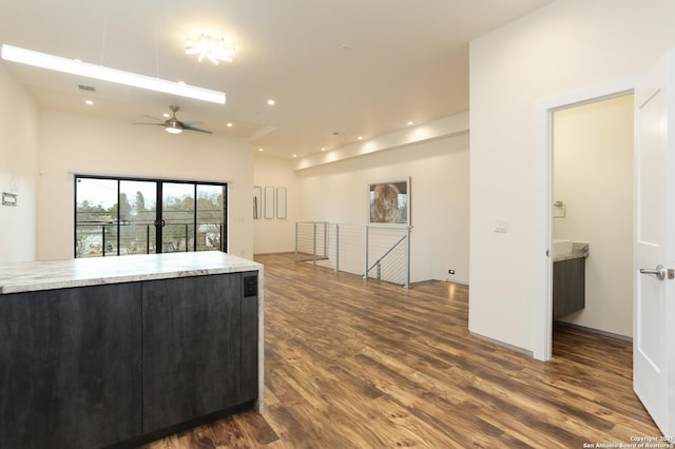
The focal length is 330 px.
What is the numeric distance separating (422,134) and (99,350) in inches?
250

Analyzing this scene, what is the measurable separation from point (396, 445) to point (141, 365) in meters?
1.47

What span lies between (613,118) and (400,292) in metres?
3.57

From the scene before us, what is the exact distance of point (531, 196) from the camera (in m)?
2.96

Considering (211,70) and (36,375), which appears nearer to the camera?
(36,375)

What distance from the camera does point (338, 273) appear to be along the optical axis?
24.0ft

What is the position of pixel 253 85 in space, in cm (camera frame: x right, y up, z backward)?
(-121, 200, -470)

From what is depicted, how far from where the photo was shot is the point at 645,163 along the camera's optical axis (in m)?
2.15

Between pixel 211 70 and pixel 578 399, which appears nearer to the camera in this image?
pixel 578 399

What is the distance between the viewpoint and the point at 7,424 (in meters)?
1.47

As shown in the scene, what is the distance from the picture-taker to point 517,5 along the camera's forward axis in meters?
2.85

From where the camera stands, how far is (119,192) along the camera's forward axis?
682cm

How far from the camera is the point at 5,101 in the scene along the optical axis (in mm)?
4070

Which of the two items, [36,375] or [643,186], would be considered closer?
[36,375]

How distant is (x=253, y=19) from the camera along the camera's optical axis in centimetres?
307

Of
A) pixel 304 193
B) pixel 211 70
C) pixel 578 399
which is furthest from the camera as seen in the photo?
pixel 304 193

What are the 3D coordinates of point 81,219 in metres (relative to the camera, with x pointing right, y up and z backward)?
(-5.12, 0.09, -6.51)

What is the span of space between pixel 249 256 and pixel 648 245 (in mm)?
7448

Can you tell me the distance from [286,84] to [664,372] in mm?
4773

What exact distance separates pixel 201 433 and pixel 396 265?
6.29 meters

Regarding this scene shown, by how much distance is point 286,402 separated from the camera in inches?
89.0

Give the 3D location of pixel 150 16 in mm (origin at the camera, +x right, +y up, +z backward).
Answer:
(-1736, 1932, -3016)

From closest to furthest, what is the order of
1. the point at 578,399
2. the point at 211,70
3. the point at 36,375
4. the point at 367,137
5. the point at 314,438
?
1. the point at 36,375
2. the point at 314,438
3. the point at 578,399
4. the point at 211,70
5. the point at 367,137
